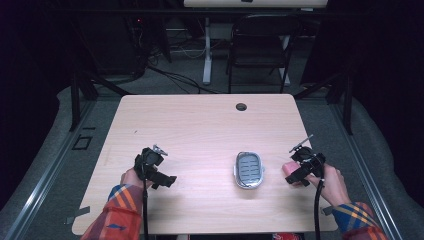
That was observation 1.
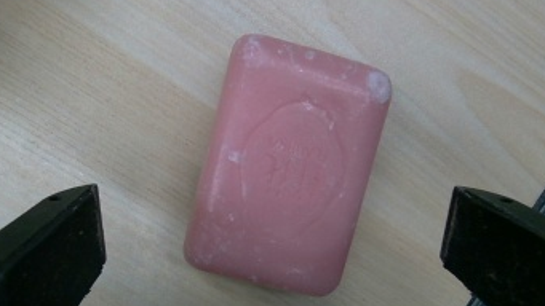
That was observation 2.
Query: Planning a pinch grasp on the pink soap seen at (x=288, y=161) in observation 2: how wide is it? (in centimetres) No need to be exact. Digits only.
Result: 5
